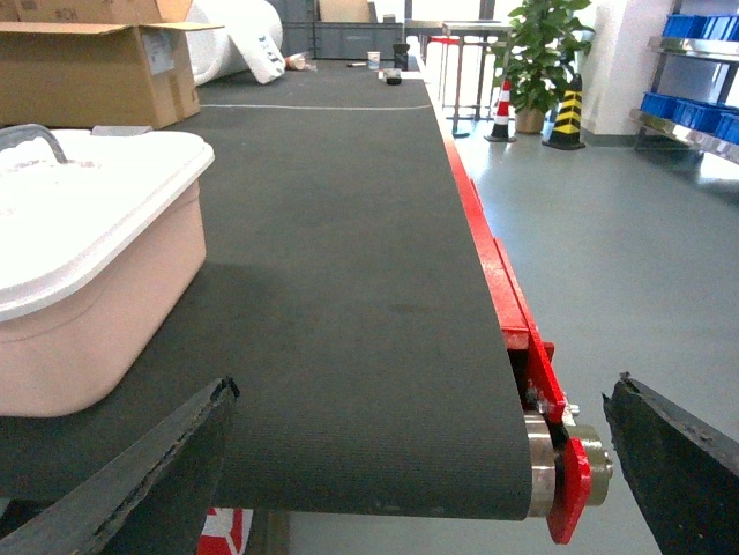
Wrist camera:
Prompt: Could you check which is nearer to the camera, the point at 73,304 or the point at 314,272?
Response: the point at 73,304

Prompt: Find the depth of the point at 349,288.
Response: 556 millimetres

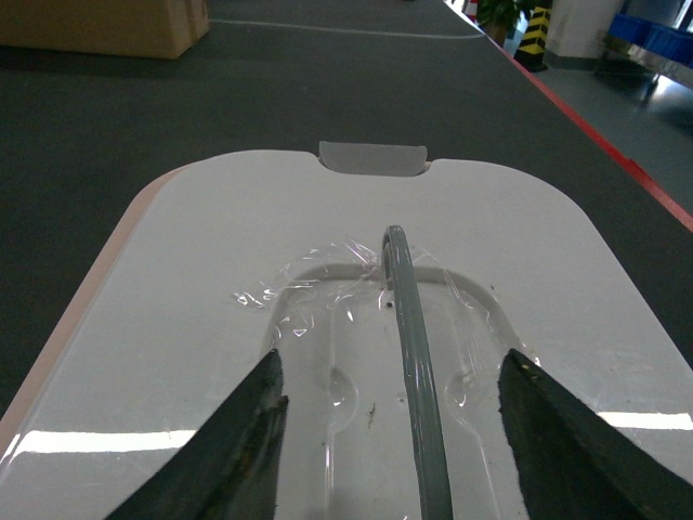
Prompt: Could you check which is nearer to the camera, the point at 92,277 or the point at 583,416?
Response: the point at 583,416

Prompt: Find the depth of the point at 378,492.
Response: 121 millimetres

